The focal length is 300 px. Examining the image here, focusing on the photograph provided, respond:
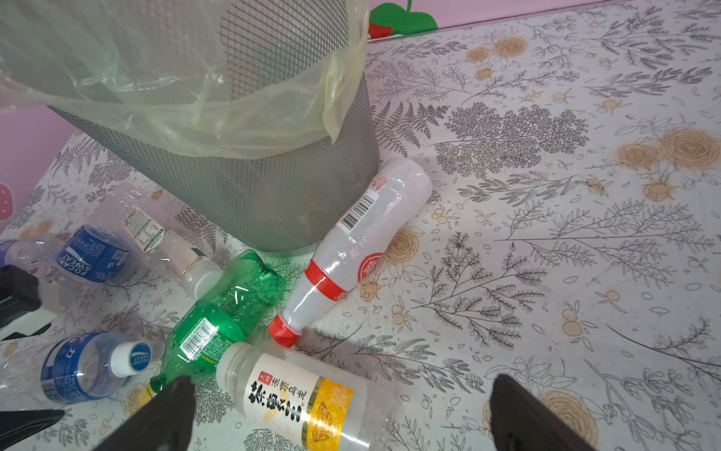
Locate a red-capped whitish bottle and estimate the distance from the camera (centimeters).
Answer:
[350,253], 28.2 centimeters

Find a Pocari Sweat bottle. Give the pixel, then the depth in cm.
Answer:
(97, 253), 36.6 cm

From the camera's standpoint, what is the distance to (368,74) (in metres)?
0.465

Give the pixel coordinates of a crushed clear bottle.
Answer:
[158,233]

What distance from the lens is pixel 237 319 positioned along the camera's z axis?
290 millimetres

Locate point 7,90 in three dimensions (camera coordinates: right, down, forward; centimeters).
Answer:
(-14.0, -5.0, 11.1)

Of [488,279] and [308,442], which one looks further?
[488,279]

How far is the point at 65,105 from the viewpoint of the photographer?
123mm

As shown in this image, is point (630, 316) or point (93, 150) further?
point (93, 150)

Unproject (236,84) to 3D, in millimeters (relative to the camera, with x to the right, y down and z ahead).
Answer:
(-63, -66, 148)

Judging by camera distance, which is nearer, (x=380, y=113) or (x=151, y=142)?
(x=151, y=142)

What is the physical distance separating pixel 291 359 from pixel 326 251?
9.2 cm

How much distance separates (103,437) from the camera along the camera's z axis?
307 millimetres

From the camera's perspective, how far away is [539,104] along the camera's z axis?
366mm

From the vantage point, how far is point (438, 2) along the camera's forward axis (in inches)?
18.65

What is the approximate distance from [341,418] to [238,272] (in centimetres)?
15.5

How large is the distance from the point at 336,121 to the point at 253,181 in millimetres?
75

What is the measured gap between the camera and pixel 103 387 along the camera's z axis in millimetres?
296

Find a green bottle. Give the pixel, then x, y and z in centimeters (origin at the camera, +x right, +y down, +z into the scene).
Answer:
(224,319), at (-12.8, 8.2, 27.8)

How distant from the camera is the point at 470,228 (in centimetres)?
31.7

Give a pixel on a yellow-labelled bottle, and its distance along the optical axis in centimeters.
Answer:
(303,403), 22.4 centimeters

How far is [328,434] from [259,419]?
0.061m
